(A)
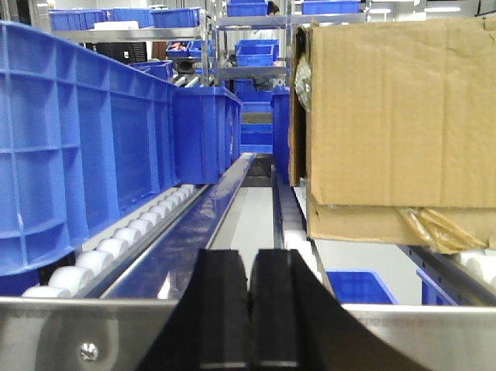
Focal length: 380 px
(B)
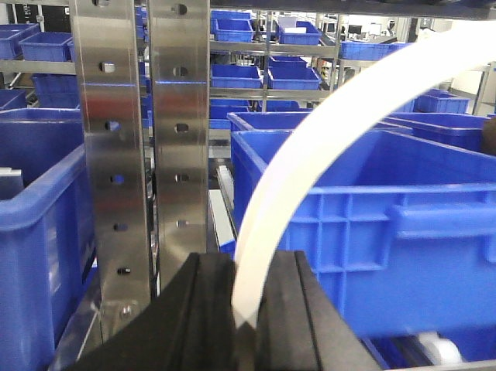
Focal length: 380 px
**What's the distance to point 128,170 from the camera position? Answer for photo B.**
approximately 32.9 centimetres

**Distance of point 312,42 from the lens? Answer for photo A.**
approximately 34.3 centimetres

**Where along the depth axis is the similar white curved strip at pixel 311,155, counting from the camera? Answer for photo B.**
approximately 9.0 centimetres

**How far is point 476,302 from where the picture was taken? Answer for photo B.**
approximately 40.3 centimetres

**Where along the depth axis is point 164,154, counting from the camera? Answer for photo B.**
approximately 33.4 centimetres

